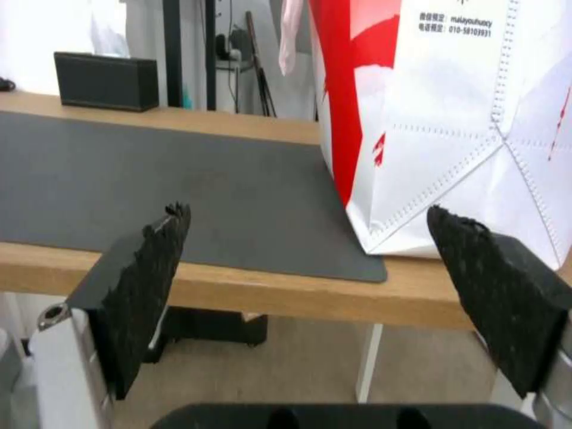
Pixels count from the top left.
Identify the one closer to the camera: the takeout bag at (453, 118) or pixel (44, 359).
pixel (44, 359)
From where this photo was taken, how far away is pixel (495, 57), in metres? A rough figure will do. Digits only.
0.23
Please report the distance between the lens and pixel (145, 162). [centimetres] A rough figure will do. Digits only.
46
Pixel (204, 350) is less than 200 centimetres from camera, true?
yes
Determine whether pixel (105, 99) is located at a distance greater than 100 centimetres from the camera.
no
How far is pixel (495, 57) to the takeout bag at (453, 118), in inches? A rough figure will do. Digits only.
2
